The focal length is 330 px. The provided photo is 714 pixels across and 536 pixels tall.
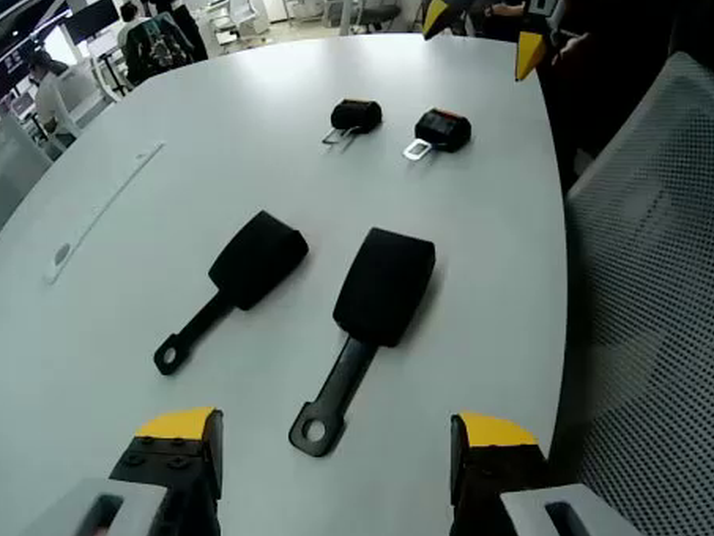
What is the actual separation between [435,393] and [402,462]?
46 mm

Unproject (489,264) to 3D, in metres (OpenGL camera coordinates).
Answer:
(0.096, 0.002, -0.229)

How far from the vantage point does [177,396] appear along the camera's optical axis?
20.2cm

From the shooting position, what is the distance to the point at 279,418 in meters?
0.19

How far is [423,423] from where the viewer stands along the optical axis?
0.18m

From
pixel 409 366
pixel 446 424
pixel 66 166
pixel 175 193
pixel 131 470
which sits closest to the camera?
pixel 131 470

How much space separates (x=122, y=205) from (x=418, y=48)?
518mm

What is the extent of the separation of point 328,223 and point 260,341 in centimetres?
11.1

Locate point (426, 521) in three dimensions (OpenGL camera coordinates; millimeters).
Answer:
(41, -141, -144)

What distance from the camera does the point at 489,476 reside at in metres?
0.07

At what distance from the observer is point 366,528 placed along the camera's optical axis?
146 millimetres

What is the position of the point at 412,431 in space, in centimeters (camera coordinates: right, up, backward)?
(3.3, -9.5, -17.6)

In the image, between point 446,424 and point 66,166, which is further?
point 66,166

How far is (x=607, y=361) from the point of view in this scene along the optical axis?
0.573 feet

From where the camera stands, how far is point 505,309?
0.685 ft

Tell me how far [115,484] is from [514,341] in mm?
214

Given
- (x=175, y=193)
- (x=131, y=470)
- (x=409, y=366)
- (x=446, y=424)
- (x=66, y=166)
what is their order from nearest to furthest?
(x=131, y=470)
(x=446, y=424)
(x=409, y=366)
(x=175, y=193)
(x=66, y=166)

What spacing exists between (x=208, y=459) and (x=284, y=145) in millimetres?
330

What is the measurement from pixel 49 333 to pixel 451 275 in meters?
0.41

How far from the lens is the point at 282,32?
10.073 feet

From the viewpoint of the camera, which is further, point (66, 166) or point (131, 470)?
point (66, 166)

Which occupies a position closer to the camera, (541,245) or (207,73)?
(541,245)

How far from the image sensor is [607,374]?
171 mm
